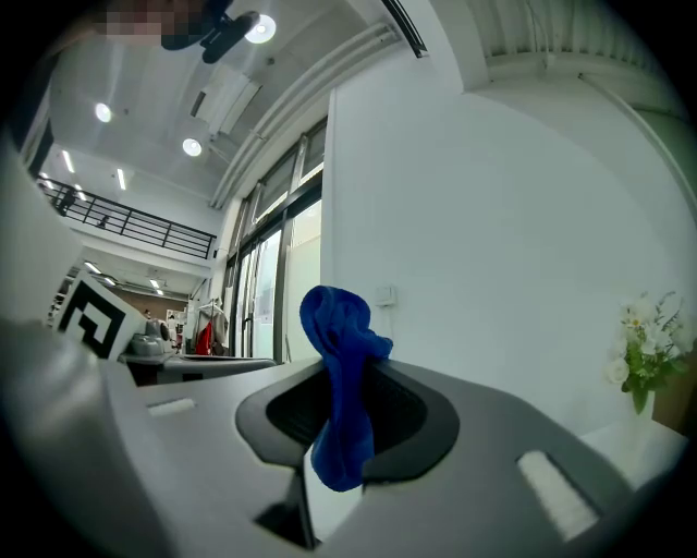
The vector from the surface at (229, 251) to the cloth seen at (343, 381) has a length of 439.8cm.
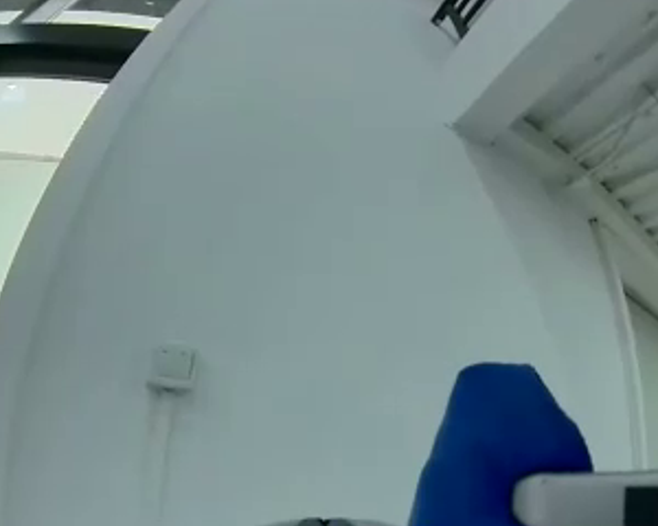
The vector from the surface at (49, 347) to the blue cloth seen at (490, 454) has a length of 67.1cm.
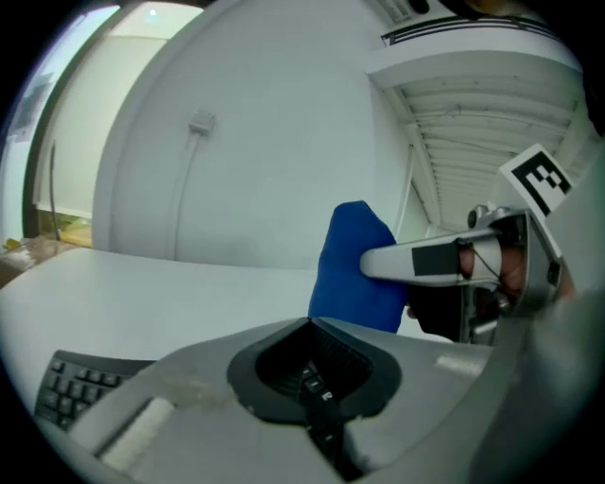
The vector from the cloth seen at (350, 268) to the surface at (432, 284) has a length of 6.5cm.
